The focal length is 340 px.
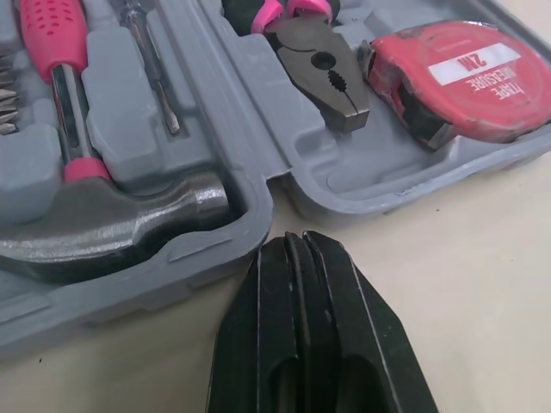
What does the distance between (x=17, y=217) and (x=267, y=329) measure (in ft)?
0.25

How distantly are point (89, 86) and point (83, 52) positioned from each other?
2.3cm

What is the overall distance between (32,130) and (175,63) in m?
0.05

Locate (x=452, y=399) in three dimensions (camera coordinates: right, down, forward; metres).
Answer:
(0.045, 0.047, 0.085)

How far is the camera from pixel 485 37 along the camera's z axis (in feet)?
0.41

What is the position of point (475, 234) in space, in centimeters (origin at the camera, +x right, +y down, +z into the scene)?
(6.4, 0.7, 10.8)

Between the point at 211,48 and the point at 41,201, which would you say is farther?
the point at 211,48

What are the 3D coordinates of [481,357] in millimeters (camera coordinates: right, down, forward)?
(55, 39, 90)

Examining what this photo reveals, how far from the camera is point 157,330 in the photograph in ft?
0.29

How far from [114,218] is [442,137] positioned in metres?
0.10

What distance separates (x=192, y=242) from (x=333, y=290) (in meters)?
0.03

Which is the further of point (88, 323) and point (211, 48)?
point (211, 48)

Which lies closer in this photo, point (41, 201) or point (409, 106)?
point (41, 201)

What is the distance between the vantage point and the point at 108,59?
10.9 centimetres

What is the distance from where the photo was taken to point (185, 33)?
11.5 centimetres

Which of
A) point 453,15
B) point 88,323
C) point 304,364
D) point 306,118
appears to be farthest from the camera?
point 453,15

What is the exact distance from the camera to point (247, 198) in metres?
0.09

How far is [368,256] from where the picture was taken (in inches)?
4.04

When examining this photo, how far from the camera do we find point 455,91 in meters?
0.11

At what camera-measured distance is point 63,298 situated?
2.78 inches

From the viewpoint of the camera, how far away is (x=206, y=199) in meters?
0.09

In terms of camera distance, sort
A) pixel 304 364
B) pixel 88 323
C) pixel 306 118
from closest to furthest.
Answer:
pixel 304 364 → pixel 88 323 → pixel 306 118

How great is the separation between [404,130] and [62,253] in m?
0.11
